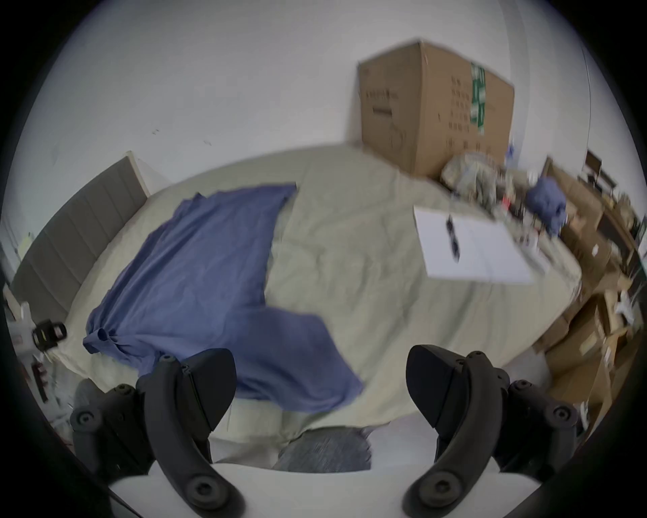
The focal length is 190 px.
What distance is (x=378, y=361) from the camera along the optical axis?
0.217 m

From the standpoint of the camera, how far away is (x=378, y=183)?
1.785 feet

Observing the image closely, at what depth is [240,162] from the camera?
843mm

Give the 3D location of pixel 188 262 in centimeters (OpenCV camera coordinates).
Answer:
(-29.8, 0.6, 35.7)

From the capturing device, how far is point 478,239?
14.04 inches

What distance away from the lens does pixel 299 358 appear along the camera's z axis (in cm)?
22.4

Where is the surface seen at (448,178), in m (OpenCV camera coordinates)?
(0.406, -0.263, 0.503)

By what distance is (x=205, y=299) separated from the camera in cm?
29.0

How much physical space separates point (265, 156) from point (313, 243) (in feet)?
2.444

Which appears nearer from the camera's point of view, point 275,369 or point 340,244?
point 275,369

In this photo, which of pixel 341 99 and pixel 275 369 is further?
pixel 341 99

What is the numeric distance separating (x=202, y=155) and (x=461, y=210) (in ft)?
4.274

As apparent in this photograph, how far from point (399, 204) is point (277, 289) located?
0.367 meters

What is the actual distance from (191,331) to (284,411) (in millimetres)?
193

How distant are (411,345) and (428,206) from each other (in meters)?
0.379

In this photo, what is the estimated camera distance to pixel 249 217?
450 mm

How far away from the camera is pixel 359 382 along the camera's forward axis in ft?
0.654

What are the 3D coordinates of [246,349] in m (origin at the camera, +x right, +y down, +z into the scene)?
(-0.105, 0.124, 0.231)

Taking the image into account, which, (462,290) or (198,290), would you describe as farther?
(198,290)

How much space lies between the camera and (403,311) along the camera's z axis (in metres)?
0.263

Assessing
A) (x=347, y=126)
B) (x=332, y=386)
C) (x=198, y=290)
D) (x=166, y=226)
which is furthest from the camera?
(x=347, y=126)

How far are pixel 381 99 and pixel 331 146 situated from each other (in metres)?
0.360

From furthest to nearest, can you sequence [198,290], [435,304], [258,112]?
[258,112]
[198,290]
[435,304]
